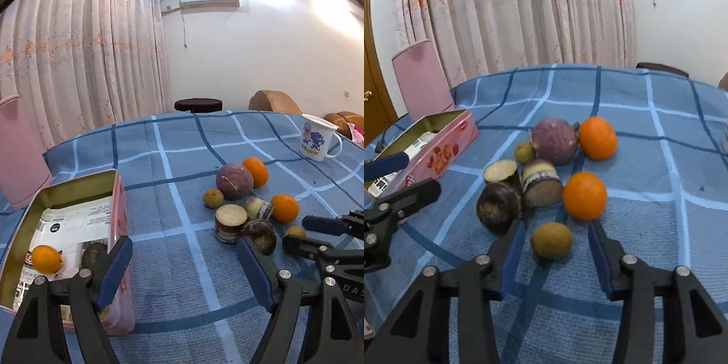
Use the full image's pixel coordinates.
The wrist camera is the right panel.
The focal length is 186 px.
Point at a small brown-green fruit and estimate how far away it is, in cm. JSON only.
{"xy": [551, 239], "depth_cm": 11.7}
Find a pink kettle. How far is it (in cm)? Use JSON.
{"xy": [421, 80], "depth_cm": 31.7}
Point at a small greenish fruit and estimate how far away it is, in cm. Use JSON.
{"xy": [524, 152], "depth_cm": 19.6}
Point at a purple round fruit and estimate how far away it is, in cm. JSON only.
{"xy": [556, 140], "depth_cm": 17.3}
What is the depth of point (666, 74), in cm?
29.2
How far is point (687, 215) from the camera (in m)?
0.128
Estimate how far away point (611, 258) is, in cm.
7.8
